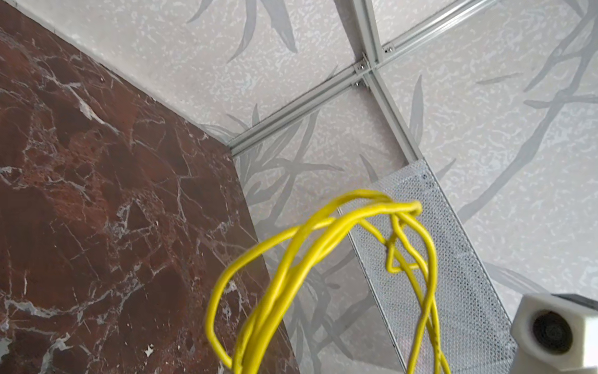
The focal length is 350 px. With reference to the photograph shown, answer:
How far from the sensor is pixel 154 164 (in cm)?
51.9

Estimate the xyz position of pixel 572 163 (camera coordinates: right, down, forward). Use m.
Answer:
(0.476, -0.037, 0.715)

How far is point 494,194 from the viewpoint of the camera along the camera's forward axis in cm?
74.0

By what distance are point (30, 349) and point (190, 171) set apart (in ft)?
1.313

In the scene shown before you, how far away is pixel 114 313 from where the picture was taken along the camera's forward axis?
13.26 inches

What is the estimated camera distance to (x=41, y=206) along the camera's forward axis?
0.307 m

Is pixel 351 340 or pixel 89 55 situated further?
pixel 351 340

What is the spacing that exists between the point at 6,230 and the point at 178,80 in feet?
1.486

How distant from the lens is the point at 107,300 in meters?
0.334

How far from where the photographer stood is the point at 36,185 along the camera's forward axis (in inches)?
12.18

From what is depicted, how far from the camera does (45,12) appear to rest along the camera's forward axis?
0.438 meters

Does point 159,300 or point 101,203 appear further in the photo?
point 159,300

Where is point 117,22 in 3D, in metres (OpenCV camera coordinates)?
(-0.275, -0.232, 0.502)

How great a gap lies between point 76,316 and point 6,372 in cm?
7.3

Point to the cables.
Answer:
(378, 205)

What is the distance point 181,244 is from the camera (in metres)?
0.502

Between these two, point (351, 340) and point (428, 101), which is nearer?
point (351, 340)

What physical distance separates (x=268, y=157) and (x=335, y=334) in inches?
16.61
